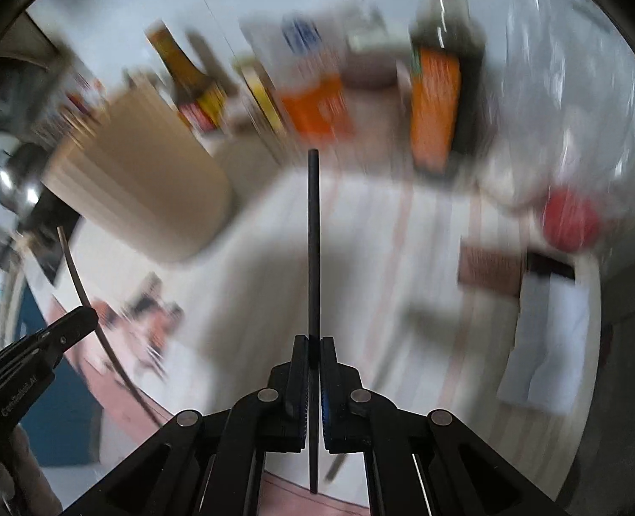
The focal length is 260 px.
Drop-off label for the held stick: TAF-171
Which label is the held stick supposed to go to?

The held stick goes to TAF-171.

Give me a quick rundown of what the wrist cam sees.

A black two-jaw gripper is holding a thin dark stick upright in the middle of the view, over a striped surface. Bottles and food packets sit along the back, with a beige ribbed container on the left and a clear plastic bag on the right. Another gripper arm at the left edge also has a thin stick.

What's the depth of pixel 422,357 in this frame? (in inches) Just the number.

8.2

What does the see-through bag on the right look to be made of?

It looks like thin clear plastic.

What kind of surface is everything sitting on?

A light tabletop or cover with faint pinkish stripes and a rounded edge.

Guess how far the point located at 146,324 is from the lens. (in inches) Just the number.

11.4

